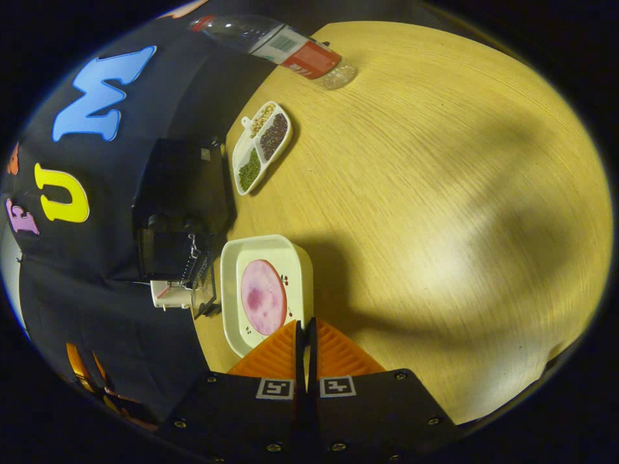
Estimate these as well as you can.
foreground pick, the white square plate at x=262, y=245 vs point x=271, y=213 = white square plate at x=262, y=245
point x=150, y=254 camera depth (metres) = 0.36
closer to viewer the wooden table at x=436, y=193 vs the open oven at x=181, y=193 = wooden table
point-to-point distance the white square plate at x=262, y=245–the wooden table at x=436, y=193 (metres) = 0.15
depth to point x=458, y=129 (metres) = 0.10
less depth (point x=456, y=127 vs point x=396, y=93) = point x=456, y=127
